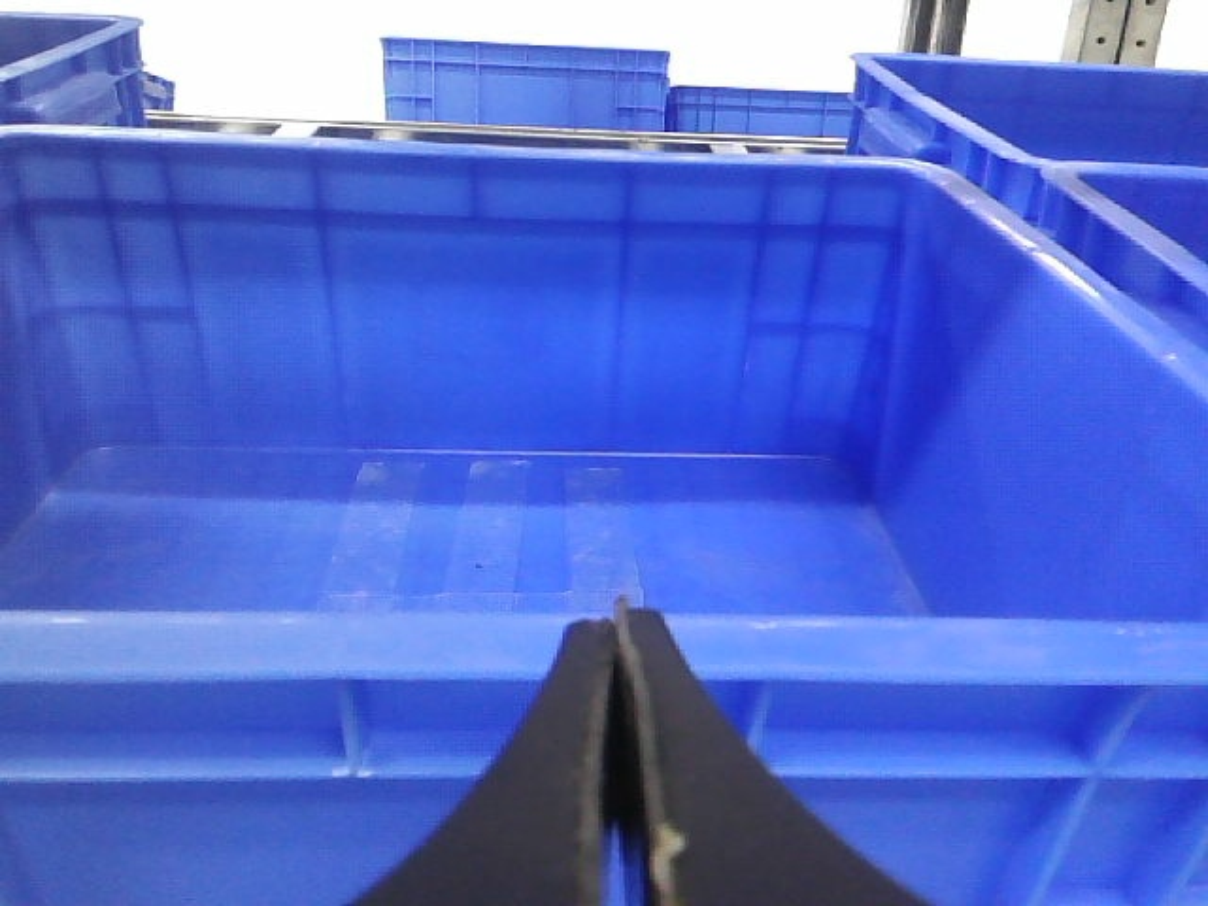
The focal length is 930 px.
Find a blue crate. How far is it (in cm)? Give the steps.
Position in the image: (438, 80)
Opposite edges: (385, 78), (666, 92)
Size in the image = √((666 − 385)² + (92 − 78)²) = 281 px
Physical size ≈ 42.7 cm
Distance = focal length × physical size ÷ size in the image = 930 × 42.7 ÷ 281 = 141.3 cm
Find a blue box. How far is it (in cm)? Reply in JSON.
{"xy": [748, 112], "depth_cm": 175.4}
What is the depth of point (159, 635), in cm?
14.6
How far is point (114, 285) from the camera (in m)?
0.43
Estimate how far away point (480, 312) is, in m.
0.45
